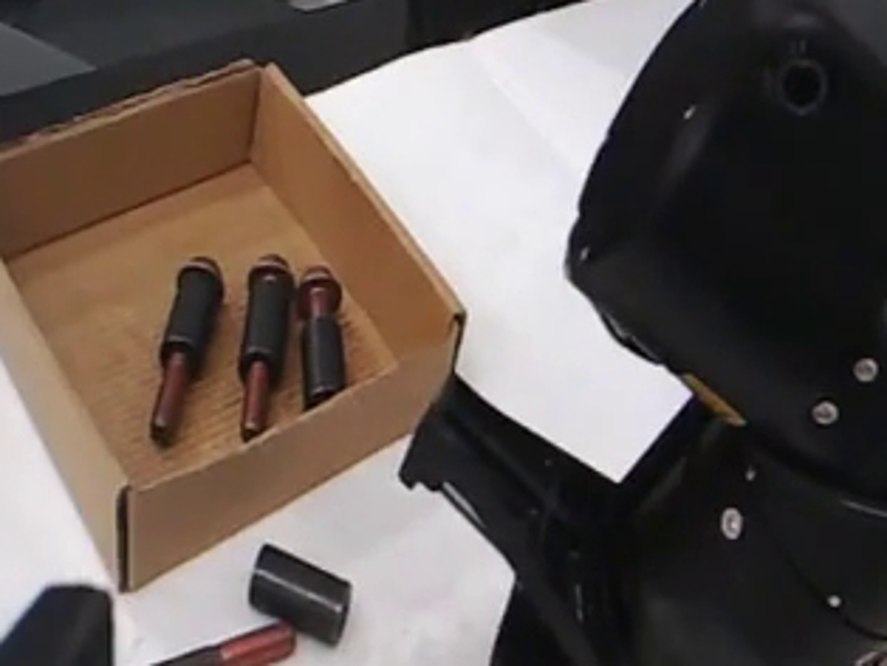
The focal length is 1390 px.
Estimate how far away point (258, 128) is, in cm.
56.9
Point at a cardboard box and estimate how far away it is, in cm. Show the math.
Position in the image: (77, 218)
Endpoints: (21, 390), (383, 204)
Size in pixels = sqrt((383 - 21)^2 + (390 - 204)^2) = 407 px
Actual size: about 14.4 cm
Distance from the camera = focal length * actual size / size in pixels = 1390 * 14.4 / 407 = 49.2 cm
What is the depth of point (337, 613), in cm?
40.7
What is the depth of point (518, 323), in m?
0.53
